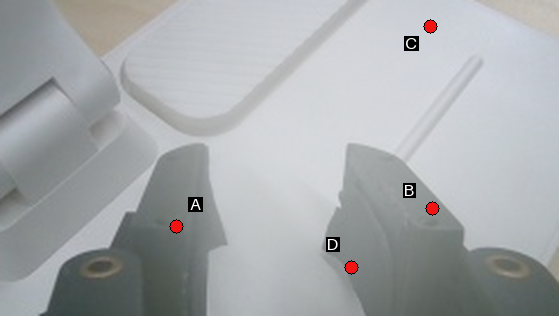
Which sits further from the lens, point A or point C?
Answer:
point C
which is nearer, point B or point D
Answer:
point B
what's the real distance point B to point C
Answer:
roughly 91 millimeters
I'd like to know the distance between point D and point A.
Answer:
roughly 45 millimeters
